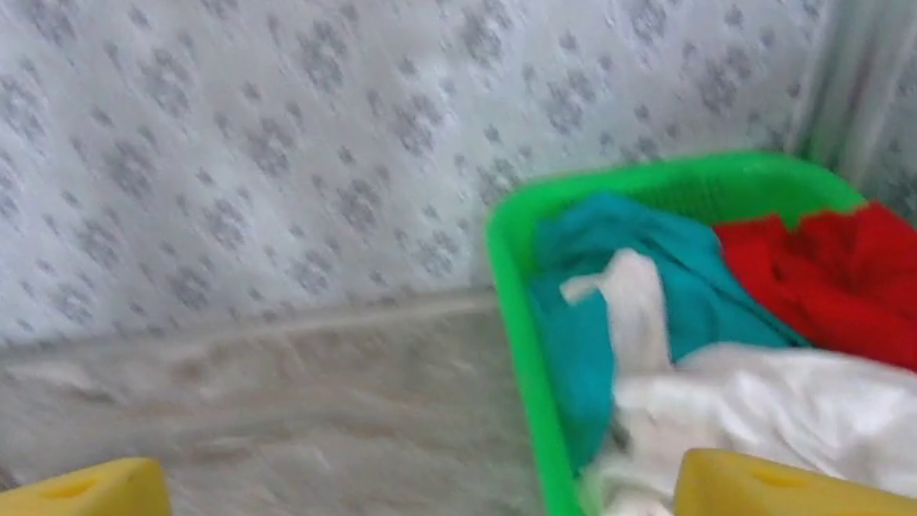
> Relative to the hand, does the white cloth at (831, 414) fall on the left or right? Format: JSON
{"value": "right"}
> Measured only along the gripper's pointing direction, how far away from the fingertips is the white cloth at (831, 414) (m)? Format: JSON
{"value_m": 0.179}
